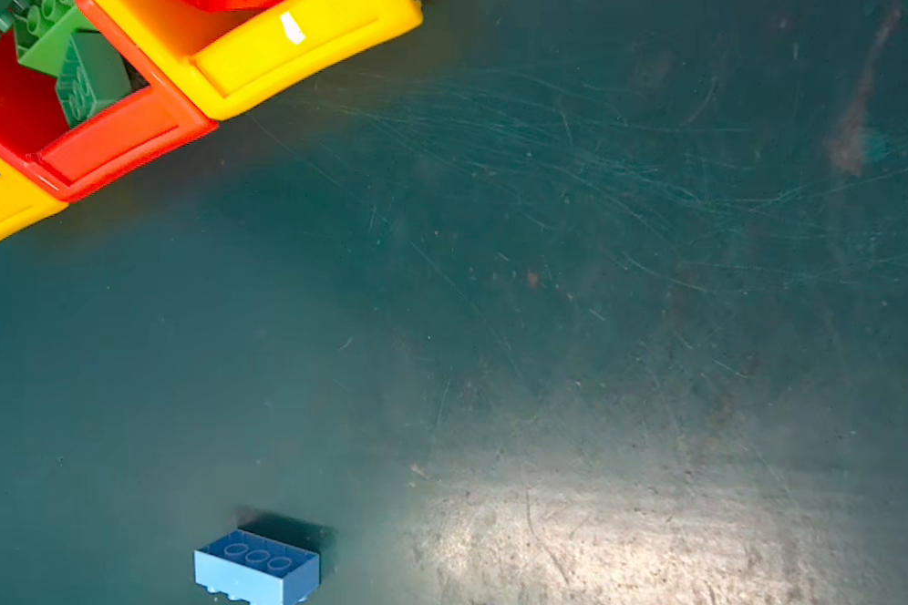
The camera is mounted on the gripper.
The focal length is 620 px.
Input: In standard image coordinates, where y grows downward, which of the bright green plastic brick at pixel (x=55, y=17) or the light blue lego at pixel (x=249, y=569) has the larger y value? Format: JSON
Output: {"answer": "the light blue lego"}
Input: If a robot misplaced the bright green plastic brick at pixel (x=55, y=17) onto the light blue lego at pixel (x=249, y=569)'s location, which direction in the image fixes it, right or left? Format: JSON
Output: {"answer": "left"}
